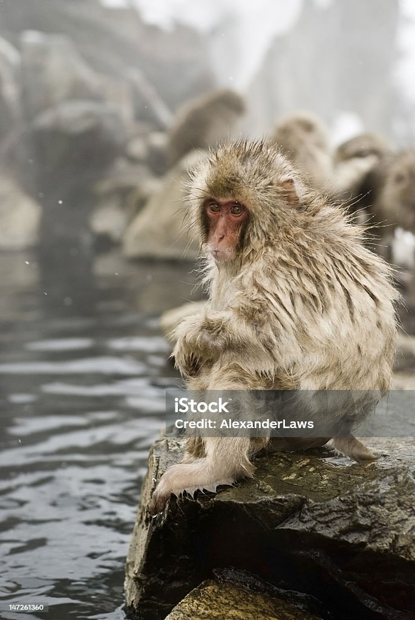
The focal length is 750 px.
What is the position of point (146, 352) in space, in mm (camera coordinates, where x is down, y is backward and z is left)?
(406, -7199, 593)

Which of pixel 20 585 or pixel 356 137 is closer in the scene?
pixel 20 585

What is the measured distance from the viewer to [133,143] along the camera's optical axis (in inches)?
784

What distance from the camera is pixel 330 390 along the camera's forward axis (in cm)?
259

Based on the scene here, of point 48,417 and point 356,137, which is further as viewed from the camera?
point 356,137

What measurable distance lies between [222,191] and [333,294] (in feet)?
1.79

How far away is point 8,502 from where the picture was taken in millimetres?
4051

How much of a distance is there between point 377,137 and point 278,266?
8.08 metres

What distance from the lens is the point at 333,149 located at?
1046cm

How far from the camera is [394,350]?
2.76m

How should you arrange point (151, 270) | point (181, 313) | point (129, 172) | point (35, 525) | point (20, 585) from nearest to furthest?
point (20, 585) < point (35, 525) < point (181, 313) < point (151, 270) < point (129, 172)

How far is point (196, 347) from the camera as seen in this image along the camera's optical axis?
2.57 meters

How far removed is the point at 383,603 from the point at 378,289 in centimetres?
106

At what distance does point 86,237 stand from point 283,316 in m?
15.3

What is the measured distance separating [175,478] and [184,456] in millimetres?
356

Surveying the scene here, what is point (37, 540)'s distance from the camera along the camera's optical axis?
3646mm

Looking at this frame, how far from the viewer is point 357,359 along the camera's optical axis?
102 inches

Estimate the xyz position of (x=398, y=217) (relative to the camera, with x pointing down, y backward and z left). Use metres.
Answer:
(-0.95, -7.66, -1.97)

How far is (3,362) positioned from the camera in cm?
677

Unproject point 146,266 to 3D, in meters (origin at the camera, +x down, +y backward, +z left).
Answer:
(-0.78, -13.38, 1.10)

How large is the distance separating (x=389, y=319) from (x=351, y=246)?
1.00 ft

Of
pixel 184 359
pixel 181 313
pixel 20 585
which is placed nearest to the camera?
pixel 184 359

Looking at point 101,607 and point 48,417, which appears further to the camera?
point 48,417
